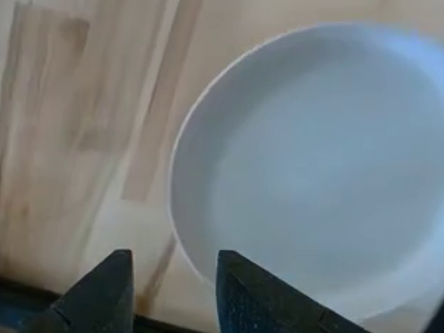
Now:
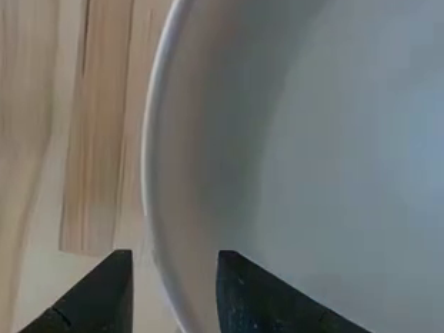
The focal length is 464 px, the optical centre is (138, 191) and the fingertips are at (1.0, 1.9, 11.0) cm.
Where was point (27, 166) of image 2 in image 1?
[113, 158]
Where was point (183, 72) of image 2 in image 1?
[193, 130]
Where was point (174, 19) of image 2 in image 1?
[200, 100]
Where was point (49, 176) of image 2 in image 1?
[122, 163]
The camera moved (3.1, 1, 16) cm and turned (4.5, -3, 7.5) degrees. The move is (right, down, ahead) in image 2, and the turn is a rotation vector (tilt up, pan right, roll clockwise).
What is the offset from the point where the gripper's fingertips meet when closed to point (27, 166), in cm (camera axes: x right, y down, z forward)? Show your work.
In image 1: (113, 158)
Lens distortion: small
Without the rotation = (113, 158) rotated by (-4.5, 3, -7.5) degrees = (136, 196)
Disparity in x = 136 - 27 = 109 px
Pixels from centre = 136 - 138 = -2 px
Depth = (focal length × move right - pixels from centre × move ahead) / disparity = (464 × 3.1 - (-2) × 16) / 109 = (1438.4 - (-32)) / 109 = 1470.4 / 109 = 13.5 cm
Right of the camera = (x - centre x) × depth / focal length = (27 - 138) × 13.5 / 464 = -3.2 cm
Down from the camera = (y - centre y) × depth / focal length = (166 - 191) × 13.5 / 464 = -0.7 cm
From the fingertips = (right, down, depth) - fingertips = (-3.2, -0.7, 13.5) - (1.0, 1.9, 11.0) = (-4.2, -2.6, 2.5) cm
Would closing now pinch that exact spot? no
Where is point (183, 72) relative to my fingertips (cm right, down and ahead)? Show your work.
In image 1: (193, 130)
Lens distortion: small
Without the rotation = (193, 130) rotated by (-4.5, 3, -7.5) degrees = (211, 158)
Disparity in y = 158 - 72 = 86 px
Pixels from centre = 158 - 191 = -33 px
Depth = (focal length × move down - pixels from centre × move ahead) / disparity = (464 × 1 - (-33) × 16) / 86 = (464 - (-528)) / 86 = 992 / 86 = 11.5 cm
Right of the camera = (x - centre x) × depth / focal length = (183 - 138) × 11.5 / 464 = 1.1 cm
Down from the camera = (y - centre y) × depth / focal length = (72 - 191) × 11.5 / 464 = -2.9 cm
From the fingertips = (right, down, depth) - fingertips = (1.1, -2.9, 11.5) - (1.0, 1.9, 11.0) = (0.1, -4.8, 0.5) cm
Would closing now pinch that exact spot? no
